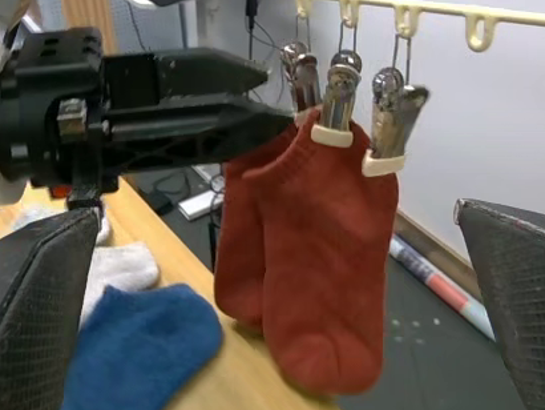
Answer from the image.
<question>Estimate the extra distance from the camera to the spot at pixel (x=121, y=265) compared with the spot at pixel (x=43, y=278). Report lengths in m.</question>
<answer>Around 0.360 meters</answer>
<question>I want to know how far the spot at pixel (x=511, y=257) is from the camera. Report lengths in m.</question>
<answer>Around 0.091 meters</answer>
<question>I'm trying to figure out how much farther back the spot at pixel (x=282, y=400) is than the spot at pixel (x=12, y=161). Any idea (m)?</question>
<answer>Around 0.204 meters</answer>
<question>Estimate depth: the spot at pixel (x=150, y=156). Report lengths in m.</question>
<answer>Around 0.182 meters</answer>
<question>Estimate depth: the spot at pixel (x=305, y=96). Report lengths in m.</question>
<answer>Around 0.269 meters</answer>
